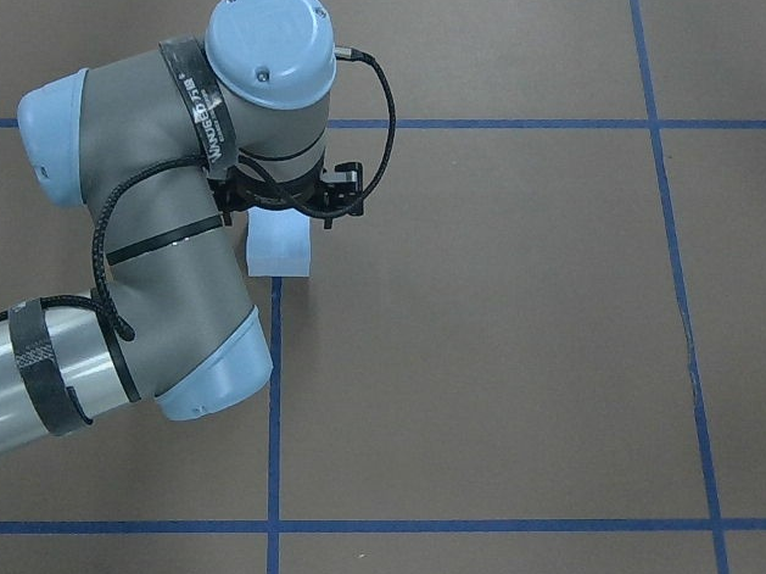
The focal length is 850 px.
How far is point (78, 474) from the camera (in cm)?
77.1
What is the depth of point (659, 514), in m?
0.764
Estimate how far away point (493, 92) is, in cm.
91.6
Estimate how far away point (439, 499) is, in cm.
76.7
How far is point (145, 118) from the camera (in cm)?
49.9
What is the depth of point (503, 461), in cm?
78.5
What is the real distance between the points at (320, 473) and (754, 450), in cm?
40.3
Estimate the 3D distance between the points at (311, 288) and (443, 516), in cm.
24.1
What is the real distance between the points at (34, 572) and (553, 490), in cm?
46.5
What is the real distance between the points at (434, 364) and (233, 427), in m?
0.199
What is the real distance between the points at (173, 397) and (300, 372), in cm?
31.3
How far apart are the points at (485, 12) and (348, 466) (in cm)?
51.4
